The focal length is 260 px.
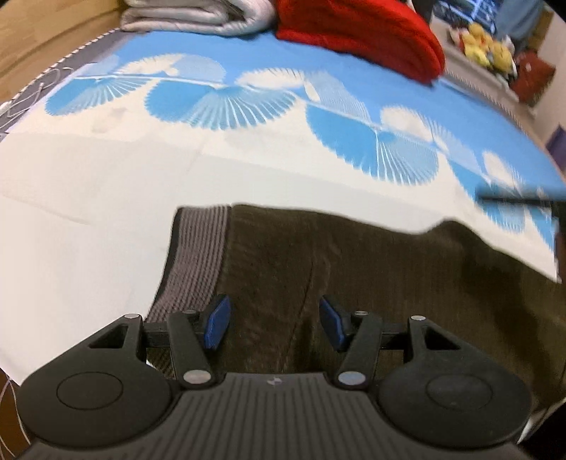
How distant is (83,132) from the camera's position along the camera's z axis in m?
0.31

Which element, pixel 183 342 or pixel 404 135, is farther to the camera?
pixel 404 135

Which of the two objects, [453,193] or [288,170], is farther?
[453,193]

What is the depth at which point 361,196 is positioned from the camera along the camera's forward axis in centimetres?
32.3

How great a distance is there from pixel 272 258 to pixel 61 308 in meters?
0.21

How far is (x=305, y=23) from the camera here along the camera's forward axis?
59.5 centimetres

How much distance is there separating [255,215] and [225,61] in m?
0.49

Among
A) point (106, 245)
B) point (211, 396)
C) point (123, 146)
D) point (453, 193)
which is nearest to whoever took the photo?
point (211, 396)

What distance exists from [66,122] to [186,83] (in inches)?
9.53

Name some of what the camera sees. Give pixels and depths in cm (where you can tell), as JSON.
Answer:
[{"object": "bed", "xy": [89, 219], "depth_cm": 24.0}, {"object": "grey folded blanket", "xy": [198, 16]}, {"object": "grey striped waistband", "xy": [192, 258], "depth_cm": 18.5}, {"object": "red blanket", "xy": [357, 35], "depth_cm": 59.4}, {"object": "brown corduroy pants", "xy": [371, 283], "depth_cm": 22.5}]

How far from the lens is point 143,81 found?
0.41 metres

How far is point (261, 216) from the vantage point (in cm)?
21.2

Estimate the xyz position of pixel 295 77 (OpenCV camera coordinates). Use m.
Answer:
(0.041, -0.343, 0.492)

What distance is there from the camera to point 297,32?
0.63 m

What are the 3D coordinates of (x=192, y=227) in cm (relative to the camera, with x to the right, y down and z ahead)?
(-6.4, -0.7, 19.6)

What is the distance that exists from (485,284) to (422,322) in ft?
0.87

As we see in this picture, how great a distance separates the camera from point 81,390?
4.4 cm

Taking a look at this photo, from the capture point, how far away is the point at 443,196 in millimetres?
363
